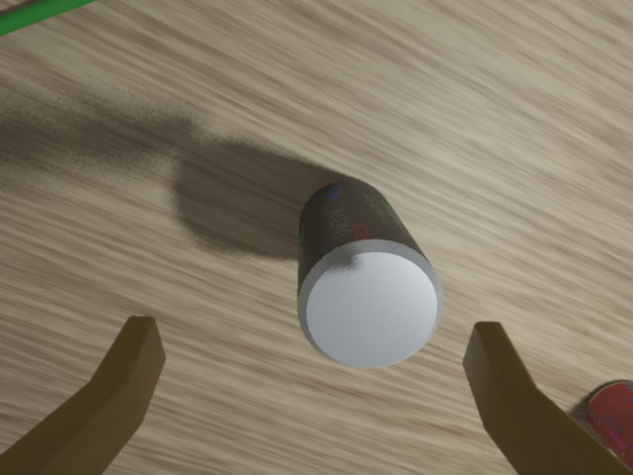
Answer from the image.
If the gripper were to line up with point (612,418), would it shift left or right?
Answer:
Pretty sure it's right.
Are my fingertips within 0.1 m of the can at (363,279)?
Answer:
Yes
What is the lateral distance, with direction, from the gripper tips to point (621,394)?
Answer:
0.244 m to the right, roughly.
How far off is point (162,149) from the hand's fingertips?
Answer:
0.201 m.
